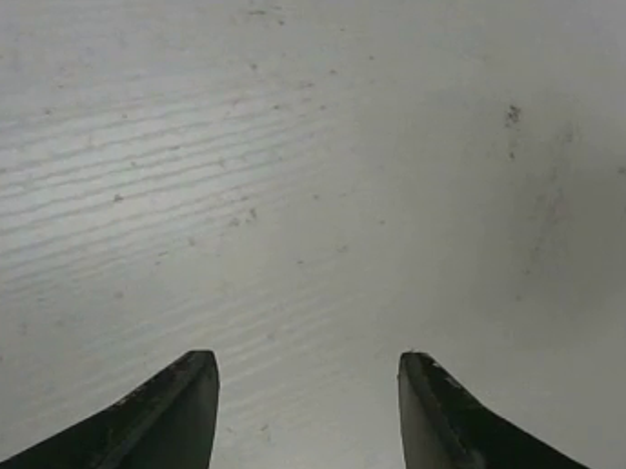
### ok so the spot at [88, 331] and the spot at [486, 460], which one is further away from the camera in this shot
spot at [88, 331]

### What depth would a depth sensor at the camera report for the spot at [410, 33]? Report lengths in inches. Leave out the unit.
11.1

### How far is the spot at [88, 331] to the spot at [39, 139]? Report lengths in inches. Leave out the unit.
2.3

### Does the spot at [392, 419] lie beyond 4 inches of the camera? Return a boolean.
True

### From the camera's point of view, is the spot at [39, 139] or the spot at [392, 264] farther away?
spot at [392, 264]

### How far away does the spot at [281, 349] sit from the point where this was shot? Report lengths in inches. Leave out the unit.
9.1

